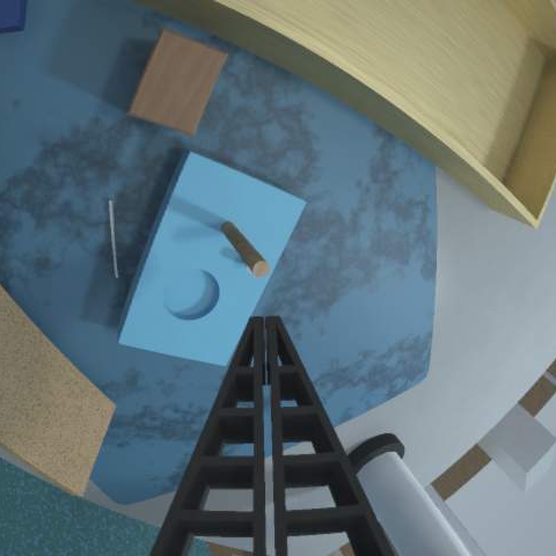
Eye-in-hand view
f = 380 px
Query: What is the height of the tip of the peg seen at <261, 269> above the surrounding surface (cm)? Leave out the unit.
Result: 6.2
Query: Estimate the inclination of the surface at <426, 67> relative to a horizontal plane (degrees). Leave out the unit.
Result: 0
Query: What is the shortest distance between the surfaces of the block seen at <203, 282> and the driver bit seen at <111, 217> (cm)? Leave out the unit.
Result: 1.0
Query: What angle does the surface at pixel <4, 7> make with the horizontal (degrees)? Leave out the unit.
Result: 0
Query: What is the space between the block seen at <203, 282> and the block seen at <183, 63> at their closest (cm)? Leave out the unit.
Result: 0.9
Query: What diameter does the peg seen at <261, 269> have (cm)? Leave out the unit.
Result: 0.8
